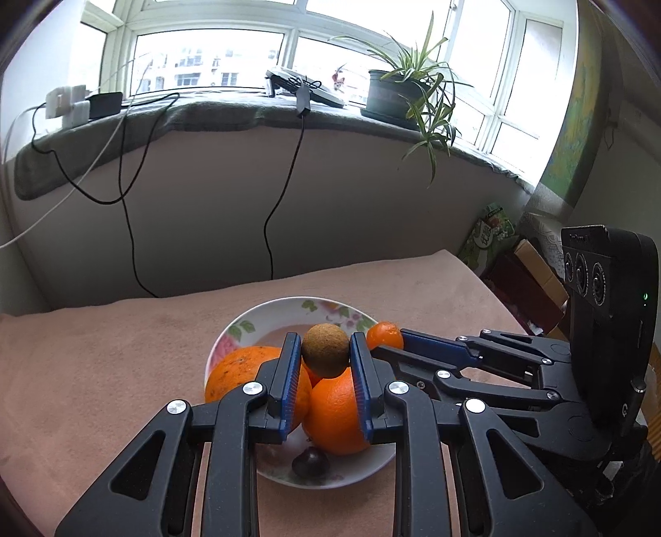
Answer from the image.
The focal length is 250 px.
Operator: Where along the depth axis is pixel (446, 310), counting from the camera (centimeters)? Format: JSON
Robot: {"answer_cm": 33.2}
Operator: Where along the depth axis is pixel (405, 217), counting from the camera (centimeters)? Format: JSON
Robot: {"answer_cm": 56.2}
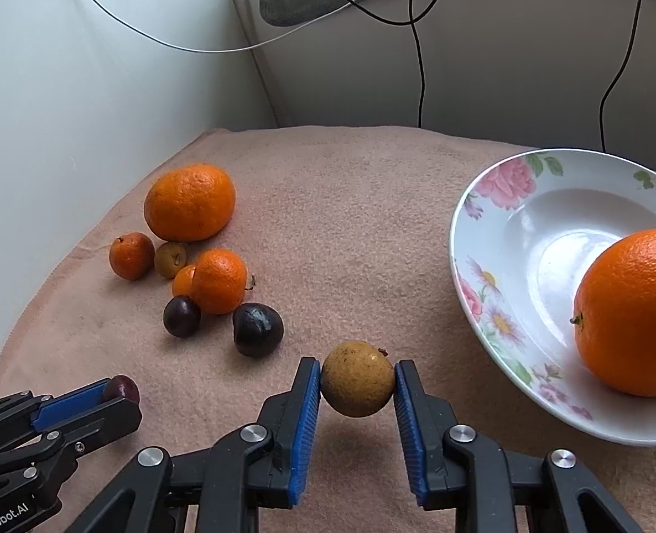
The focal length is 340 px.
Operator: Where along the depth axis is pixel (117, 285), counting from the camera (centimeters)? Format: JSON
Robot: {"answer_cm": 25.0}
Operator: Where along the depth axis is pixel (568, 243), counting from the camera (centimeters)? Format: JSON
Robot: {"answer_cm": 15.4}
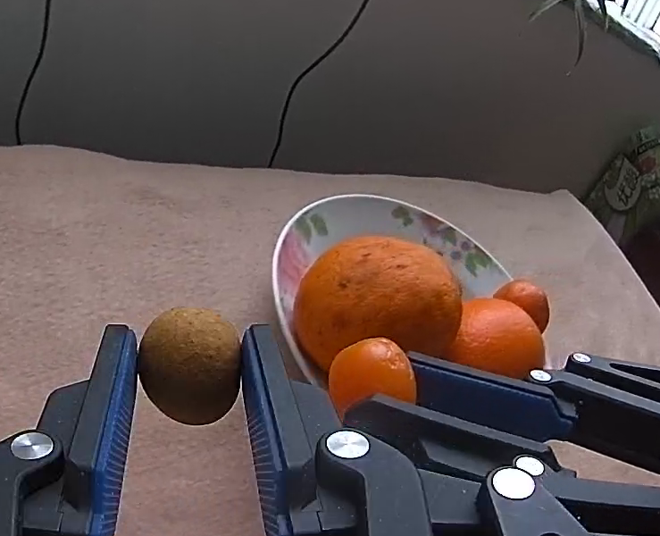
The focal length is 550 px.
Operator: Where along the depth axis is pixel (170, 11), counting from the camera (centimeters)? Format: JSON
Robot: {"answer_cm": 37.9}
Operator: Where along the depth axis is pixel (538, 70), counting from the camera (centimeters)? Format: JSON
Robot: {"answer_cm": 62.9}
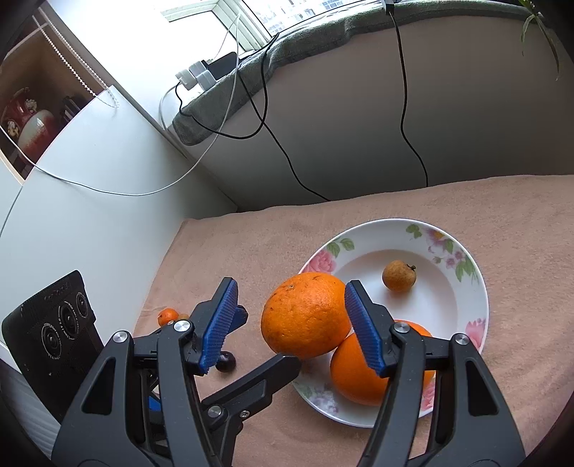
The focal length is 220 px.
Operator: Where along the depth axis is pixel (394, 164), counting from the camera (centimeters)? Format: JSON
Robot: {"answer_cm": 35.0}
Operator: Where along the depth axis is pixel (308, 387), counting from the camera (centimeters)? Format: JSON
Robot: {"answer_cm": 14.5}
